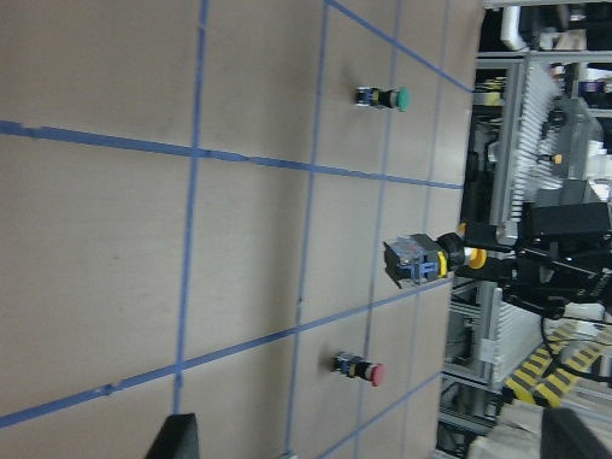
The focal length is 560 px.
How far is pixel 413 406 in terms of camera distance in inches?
51.51

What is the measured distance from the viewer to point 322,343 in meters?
0.90

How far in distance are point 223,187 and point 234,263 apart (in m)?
0.10

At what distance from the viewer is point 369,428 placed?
1.11m

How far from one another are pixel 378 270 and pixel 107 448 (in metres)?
0.60

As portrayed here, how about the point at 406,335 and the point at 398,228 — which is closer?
the point at 398,228

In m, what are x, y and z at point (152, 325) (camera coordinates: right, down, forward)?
(-0.161, 0.101, 0.593)

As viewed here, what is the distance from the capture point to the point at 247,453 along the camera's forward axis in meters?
0.77

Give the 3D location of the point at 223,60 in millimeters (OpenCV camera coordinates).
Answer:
(-92, -188, 623)

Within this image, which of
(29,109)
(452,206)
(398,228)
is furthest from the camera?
(452,206)

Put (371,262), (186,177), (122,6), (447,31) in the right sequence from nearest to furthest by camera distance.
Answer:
(122,6)
(186,177)
(371,262)
(447,31)

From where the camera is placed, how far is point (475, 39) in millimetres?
1321

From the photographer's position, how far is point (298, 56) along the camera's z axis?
0.74 m

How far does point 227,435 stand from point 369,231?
0.43m

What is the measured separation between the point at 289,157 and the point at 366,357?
47.2 centimetres

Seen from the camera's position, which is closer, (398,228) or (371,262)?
(371,262)

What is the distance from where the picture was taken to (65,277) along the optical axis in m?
0.50

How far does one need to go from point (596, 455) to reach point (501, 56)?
7.004ft

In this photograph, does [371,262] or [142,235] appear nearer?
[142,235]

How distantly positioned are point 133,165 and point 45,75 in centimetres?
11.6

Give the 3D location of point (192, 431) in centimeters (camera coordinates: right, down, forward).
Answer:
(-2.8, 5.1, 14.2)

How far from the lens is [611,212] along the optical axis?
46.5 cm

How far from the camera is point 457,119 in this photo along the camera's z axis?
4.240ft
